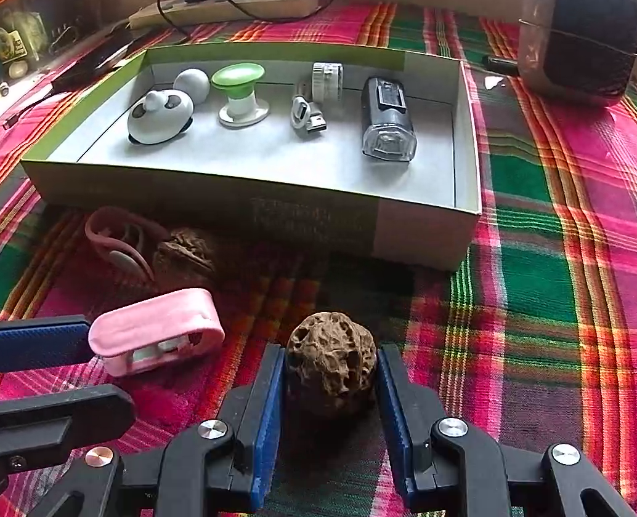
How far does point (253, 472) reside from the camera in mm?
70

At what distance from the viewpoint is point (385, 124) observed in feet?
0.602

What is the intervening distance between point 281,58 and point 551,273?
8.52 inches

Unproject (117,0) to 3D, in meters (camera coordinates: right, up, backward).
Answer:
(-0.354, 0.452, -0.482)

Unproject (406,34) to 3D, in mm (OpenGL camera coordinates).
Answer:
(91, 236, -340)

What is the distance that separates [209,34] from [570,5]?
1.190 feet

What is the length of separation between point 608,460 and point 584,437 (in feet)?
0.052

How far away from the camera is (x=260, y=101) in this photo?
23.7 cm

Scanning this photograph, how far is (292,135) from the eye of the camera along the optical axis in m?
0.215

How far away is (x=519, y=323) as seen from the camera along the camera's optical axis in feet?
0.446

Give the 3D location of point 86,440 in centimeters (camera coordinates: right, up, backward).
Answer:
(-6.6, -5.1, -8.3)

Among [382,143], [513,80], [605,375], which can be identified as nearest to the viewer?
[605,375]

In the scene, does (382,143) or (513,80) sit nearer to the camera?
(382,143)

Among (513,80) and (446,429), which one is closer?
(446,429)

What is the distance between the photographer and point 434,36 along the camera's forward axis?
34.1 cm

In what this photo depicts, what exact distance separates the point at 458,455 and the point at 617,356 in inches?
4.43

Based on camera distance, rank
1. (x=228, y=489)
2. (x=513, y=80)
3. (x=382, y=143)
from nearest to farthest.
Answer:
(x=228, y=489) < (x=382, y=143) < (x=513, y=80)

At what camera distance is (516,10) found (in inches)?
15.33

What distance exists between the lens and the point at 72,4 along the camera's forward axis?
0.406m

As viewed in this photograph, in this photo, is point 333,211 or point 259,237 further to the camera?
point 259,237

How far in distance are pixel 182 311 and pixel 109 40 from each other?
0.455 m

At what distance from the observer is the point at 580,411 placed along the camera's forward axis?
0.111m

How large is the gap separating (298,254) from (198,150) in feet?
0.332
